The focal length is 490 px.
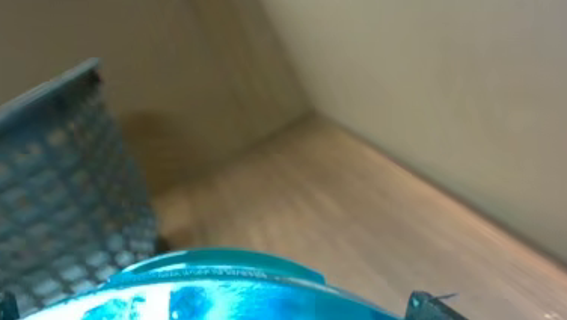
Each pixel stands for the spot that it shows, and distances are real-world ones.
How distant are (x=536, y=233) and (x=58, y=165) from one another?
0.424 meters

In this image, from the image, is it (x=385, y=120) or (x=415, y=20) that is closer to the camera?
(x=415, y=20)

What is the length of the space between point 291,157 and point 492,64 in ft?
1.477

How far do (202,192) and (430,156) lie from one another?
0.412 metres

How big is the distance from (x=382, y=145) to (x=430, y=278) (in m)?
0.270

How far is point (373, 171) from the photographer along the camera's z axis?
625mm

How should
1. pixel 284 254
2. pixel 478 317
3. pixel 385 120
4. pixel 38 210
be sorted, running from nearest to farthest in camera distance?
1. pixel 478 317
2. pixel 38 210
3. pixel 284 254
4. pixel 385 120

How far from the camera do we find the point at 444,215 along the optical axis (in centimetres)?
48.6

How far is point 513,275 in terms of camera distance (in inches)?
15.31

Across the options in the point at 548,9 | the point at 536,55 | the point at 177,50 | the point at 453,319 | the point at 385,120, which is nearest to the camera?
the point at 453,319

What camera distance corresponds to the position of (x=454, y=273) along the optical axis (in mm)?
415

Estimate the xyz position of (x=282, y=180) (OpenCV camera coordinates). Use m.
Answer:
(-0.003, 0.029, 0.722)

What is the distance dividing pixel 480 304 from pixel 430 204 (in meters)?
0.148

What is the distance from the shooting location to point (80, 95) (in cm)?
53.7

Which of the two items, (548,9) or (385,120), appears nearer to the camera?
(548,9)

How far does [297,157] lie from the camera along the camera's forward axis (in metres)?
0.769

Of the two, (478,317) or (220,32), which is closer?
(478,317)

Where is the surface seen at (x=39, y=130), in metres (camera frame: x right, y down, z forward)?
(-0.235, -0.028, 0.444)

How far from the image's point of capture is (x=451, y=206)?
0.496 m

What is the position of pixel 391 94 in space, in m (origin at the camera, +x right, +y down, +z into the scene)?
(0.114, -0.072, 0.547)

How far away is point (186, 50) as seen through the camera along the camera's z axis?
2.839ft

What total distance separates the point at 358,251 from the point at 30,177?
327 mm

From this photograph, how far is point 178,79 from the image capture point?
876 millimetres
